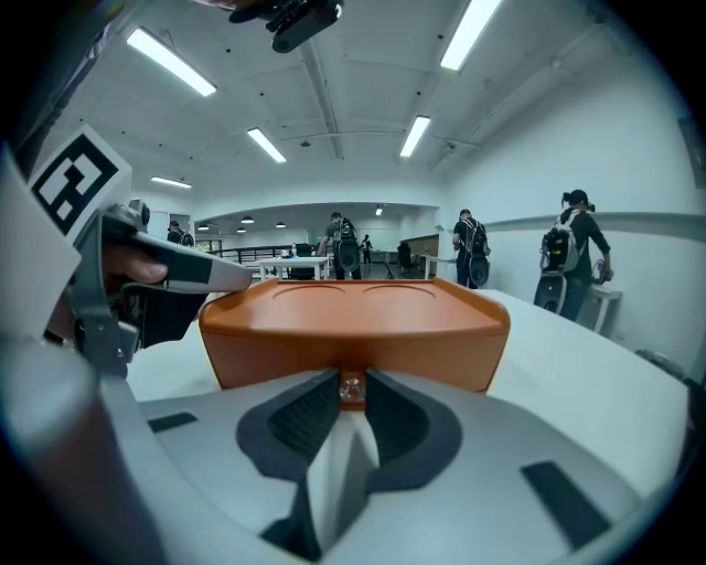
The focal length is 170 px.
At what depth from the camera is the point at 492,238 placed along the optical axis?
7.980 feet

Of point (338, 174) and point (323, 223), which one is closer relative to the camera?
point (338, 174)

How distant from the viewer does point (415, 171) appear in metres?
3.704

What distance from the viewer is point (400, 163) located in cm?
366.8

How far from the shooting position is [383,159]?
3.663 meters

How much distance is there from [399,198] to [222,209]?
5.232 meters

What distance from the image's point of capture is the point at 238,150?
9.386 feet

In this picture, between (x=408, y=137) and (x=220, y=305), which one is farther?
(x=408, y=137)

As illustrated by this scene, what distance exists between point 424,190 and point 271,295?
4.841 meters

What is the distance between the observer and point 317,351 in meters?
0.106

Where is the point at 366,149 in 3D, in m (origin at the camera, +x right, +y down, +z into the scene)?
(0.262, -3.238, 3.278)

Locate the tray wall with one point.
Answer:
(353, 321)

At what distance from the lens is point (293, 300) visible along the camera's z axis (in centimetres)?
15.9

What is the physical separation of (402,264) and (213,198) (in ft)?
20.899

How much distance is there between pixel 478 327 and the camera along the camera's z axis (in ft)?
0.320

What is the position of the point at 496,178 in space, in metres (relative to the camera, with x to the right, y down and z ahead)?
(2.376, -1.822, 1.995)

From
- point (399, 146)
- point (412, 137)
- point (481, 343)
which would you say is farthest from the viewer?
point (399, 146)

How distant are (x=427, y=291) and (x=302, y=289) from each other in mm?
151
